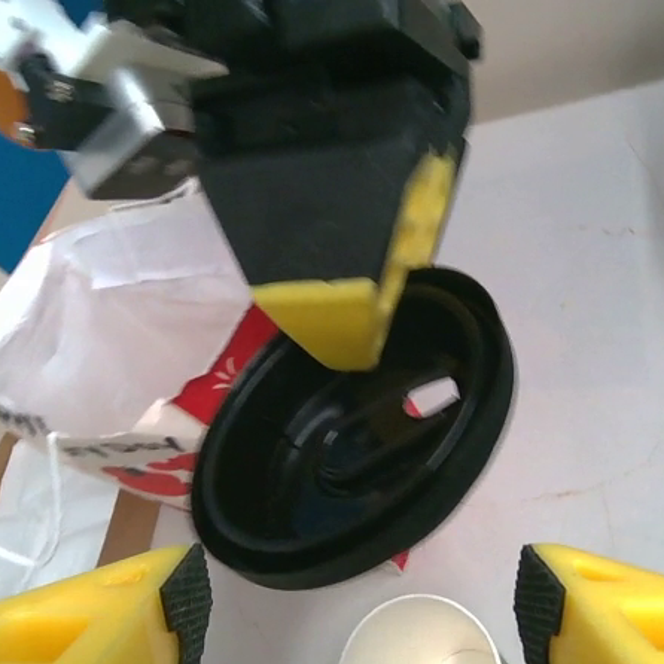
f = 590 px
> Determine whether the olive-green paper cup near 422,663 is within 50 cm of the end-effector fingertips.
Yes.
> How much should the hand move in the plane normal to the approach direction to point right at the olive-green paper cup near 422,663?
Right: 4.4 cm, down: 27.9 cm.
